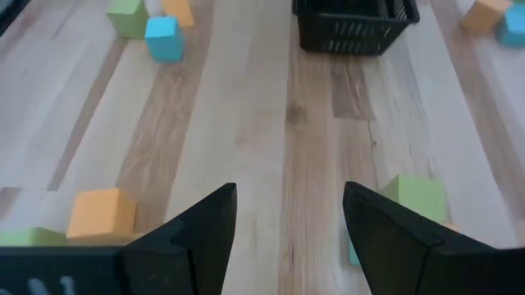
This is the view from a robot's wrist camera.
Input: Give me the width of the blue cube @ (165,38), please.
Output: Approximately 3.5 centimeters
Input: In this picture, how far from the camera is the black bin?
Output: Approximately 25.0 centimeters
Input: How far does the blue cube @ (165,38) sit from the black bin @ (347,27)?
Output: Approximately 17.5 centimeters
